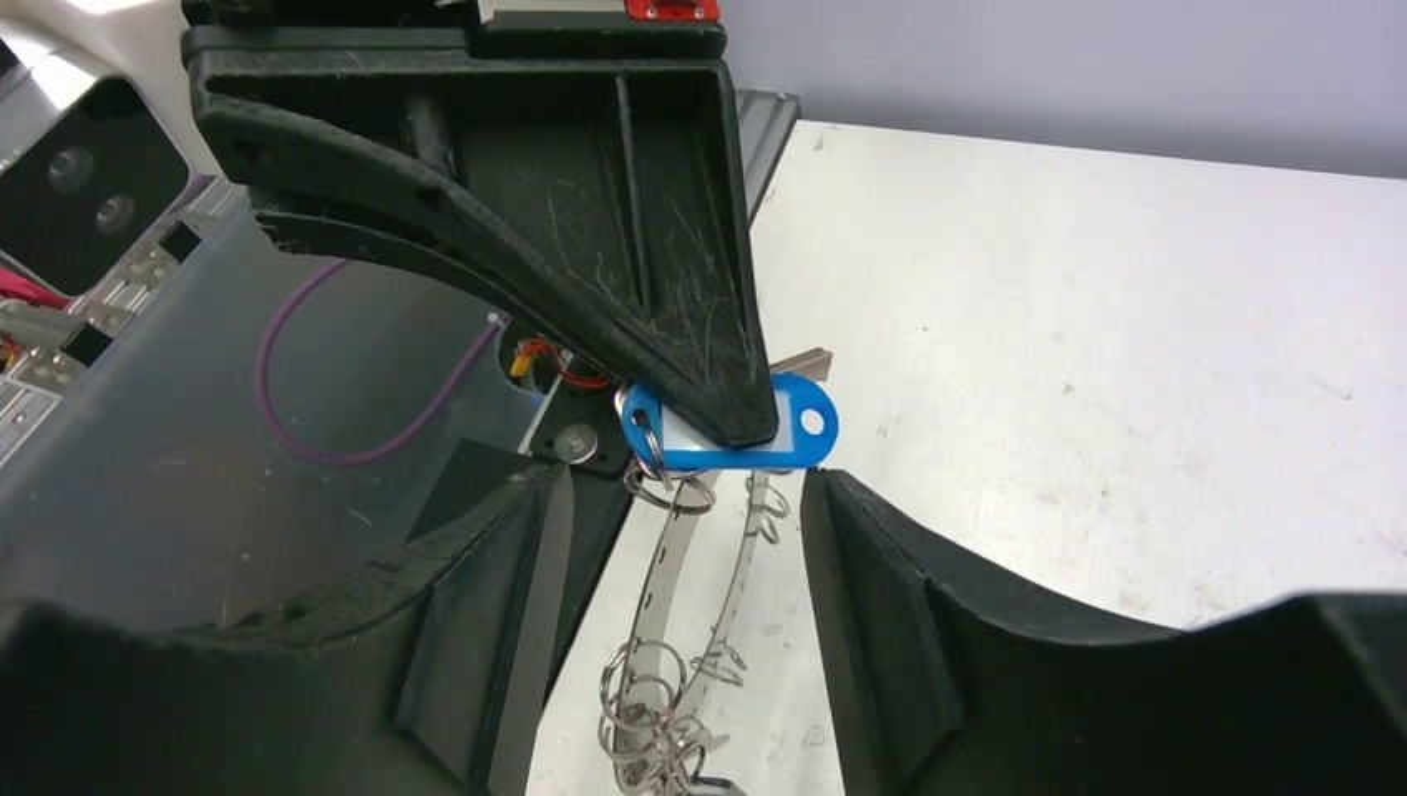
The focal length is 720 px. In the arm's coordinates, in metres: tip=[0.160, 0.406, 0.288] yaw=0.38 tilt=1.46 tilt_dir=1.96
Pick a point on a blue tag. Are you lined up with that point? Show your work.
Blue tag: at (798, 448)
Going straight down, the gripper lands at: (770, 722)
Error right in the image ≈ 0.024 m
Error up in the image ≈ 0.012 m
Image right, in the arm's axes = (cos(yaw), sin(yaw)) = (cos(0.38), sin(0.38)) = (0.929, 0.371)
Image up, in the arm's axes = (-sin(yaw), cos(yaw)) = (-0.371, 0.929)
Move = error right * image right + error up * image up = 0.024 * (0.929, 0.371) + 0.012 * (-0.371, 0.929) = (0.018, 0.020) m
Goal = tip + move = (0.160, 0.406) + (0.018, 0.020) = (0.178, 0.426) m
Distance to move = sqrt(0.018^2 + 0.020^2) = 0.027 m
Lined up (within 0.02 m)? 0.027 >= 0.02, so no
